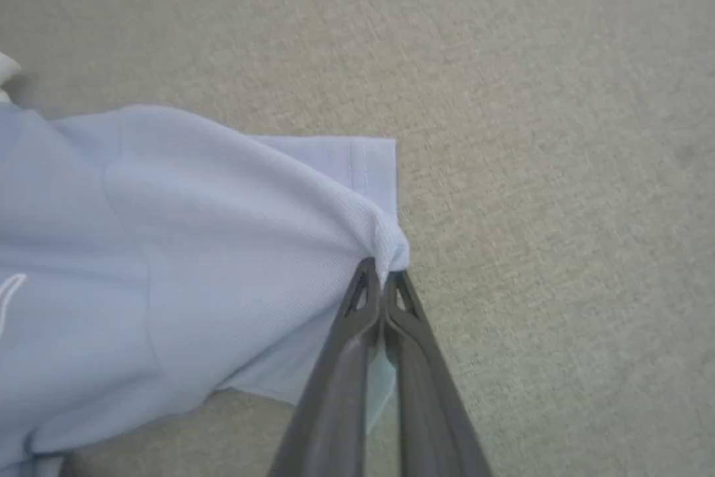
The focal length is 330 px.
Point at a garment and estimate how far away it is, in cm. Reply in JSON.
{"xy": [161, 236], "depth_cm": 12.6}
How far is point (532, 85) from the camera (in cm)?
14.5
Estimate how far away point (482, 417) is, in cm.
11.8
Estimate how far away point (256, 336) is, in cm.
11.5
